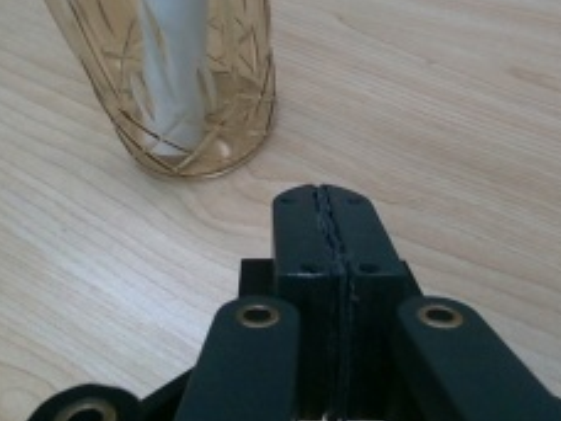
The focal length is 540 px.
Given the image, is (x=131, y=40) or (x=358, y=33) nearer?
(x=131, y=40)

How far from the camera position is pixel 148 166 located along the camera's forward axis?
8.91 inches

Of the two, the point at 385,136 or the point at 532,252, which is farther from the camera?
the point at 385,136

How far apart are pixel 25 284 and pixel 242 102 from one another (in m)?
0.109

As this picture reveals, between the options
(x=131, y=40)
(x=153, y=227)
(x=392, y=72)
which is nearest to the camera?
(x=131, y=40)

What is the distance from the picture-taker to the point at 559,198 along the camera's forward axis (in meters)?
0.203

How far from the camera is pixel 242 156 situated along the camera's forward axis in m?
0.227

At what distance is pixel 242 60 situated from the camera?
0.193m

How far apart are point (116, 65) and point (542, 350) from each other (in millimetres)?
167

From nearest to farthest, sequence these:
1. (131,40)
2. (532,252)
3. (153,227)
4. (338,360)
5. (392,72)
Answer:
(338,360)
(131,40)
(532,252)
(153,227)
(392,72)

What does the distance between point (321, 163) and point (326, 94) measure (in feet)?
0.133

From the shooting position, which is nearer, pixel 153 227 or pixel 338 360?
pixel 338 360

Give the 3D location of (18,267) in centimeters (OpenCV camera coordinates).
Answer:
(-10.4, 2.2, 21.0)

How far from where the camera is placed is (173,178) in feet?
0.744

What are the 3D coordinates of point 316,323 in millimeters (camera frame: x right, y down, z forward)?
(5, 17, 82)

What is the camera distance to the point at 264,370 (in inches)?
2.47

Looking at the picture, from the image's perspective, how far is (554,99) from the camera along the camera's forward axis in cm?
23.1

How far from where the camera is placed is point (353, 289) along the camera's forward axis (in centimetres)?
8.0

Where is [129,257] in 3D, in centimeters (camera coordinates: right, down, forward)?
(-5.9, 1.8, 20.8)

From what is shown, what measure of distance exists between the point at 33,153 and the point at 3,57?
3.21 inches

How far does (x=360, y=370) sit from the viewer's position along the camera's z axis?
8.2cm

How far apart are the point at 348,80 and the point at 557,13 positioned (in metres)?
0.112

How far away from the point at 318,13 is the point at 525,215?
0.151 m
